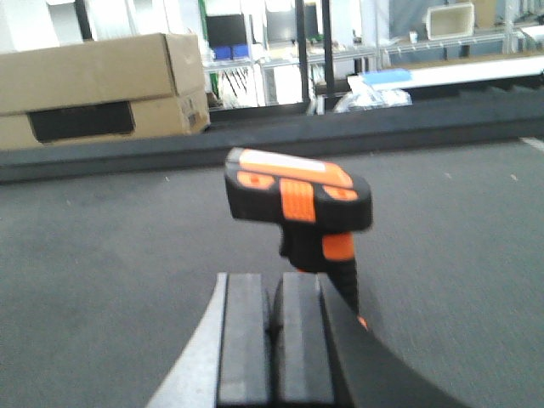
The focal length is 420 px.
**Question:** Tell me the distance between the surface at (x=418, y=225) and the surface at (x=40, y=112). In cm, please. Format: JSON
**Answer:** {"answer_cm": 87.8}

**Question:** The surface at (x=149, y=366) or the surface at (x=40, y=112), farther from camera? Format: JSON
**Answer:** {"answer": "surface at (x=40, y=112)"}

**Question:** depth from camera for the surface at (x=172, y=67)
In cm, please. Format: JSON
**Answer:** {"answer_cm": 93.1}

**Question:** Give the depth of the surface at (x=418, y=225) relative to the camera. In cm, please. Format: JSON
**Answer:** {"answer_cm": 56.1}

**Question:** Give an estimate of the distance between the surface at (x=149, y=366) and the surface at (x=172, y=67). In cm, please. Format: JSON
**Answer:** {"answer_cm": 71.0}

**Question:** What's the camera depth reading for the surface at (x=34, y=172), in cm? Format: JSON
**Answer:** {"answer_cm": 100.9}

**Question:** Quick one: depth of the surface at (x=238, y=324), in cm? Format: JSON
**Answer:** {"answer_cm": 9.4}

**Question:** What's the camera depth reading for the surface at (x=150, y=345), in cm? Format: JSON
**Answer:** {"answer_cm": 40.7}

